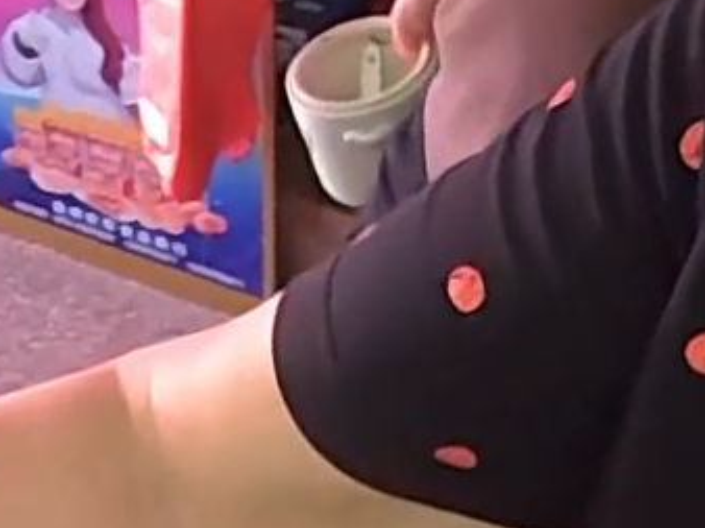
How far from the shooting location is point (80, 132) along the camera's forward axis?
5.934 ft

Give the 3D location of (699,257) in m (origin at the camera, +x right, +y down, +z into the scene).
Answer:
(0.066, -0.002, 0.254)

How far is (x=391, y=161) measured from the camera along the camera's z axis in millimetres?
825

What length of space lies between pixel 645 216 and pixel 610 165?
0.045 feet

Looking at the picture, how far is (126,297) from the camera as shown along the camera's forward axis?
1.85 metres

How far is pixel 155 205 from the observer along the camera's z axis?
182.3 centimetres

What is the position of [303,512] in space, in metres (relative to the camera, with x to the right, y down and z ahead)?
(-0.014, 0.067, 0.341)

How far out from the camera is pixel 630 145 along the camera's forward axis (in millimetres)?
268

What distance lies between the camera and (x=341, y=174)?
1.02m

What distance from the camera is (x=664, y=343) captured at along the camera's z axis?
26.1 cm

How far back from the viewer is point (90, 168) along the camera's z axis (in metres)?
1.83

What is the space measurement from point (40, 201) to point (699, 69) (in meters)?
1.77

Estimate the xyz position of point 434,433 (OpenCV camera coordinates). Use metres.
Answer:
(0.019, 0.040, 0.304)

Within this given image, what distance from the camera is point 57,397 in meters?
0.35
